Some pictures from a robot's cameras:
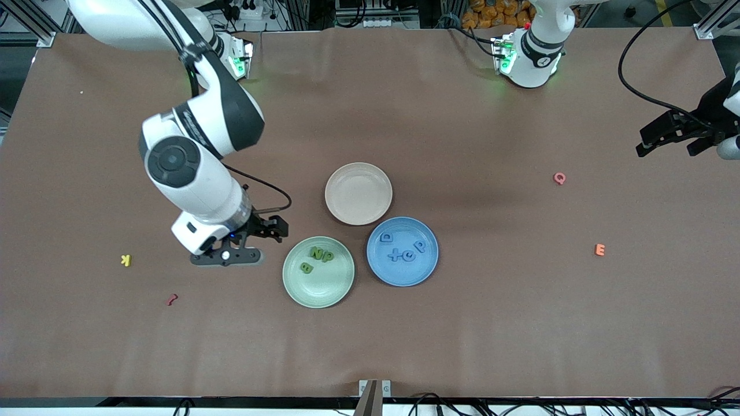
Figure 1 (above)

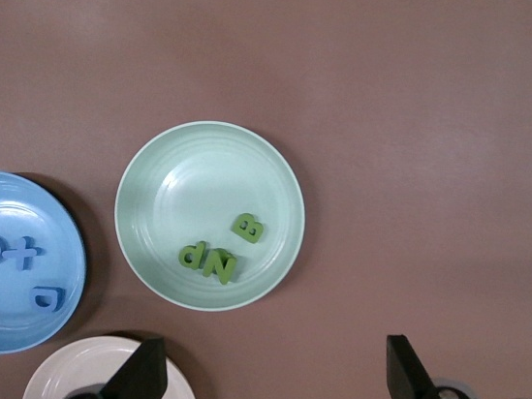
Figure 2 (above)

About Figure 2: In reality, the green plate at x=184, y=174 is 7.8 inches wide.
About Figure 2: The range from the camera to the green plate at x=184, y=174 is 16.0 inches.
